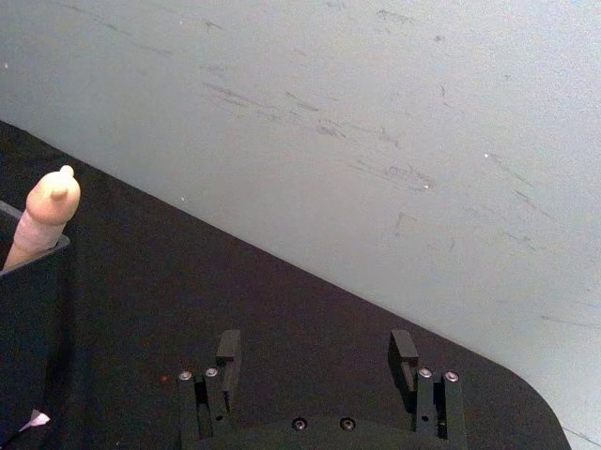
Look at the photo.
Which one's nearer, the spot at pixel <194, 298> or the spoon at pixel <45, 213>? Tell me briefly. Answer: Closer: the spoon at pixel <45, 213>
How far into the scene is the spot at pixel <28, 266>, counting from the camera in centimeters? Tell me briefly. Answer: 15.0 centimetres or so.
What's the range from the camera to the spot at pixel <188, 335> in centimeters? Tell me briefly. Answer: 31.4 centimetres or so.
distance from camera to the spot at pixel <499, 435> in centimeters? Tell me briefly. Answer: About 34.5 centimetres.
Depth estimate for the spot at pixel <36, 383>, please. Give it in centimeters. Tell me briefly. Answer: It's 20.1 centimetres away.
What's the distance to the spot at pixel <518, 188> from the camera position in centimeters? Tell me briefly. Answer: Its depth is about 36.3 centimetres.
